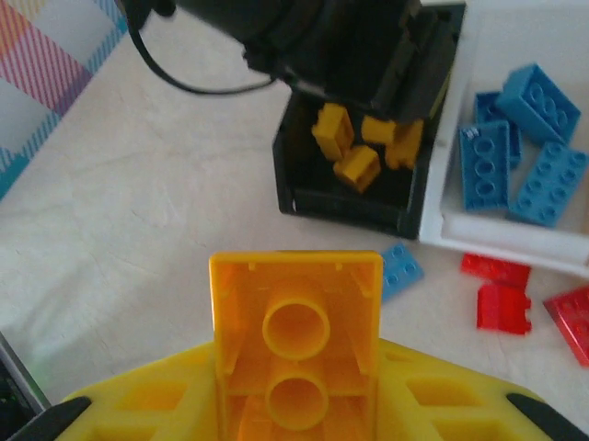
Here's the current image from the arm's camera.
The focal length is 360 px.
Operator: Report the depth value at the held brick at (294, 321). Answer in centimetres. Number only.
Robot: 7.6
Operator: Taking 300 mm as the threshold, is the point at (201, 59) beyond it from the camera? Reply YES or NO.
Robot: YES
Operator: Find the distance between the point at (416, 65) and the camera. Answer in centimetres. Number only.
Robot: 21.0
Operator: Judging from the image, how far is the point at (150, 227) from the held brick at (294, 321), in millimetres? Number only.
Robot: 368
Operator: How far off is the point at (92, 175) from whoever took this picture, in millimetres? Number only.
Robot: 468
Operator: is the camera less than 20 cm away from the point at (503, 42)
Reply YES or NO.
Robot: NO
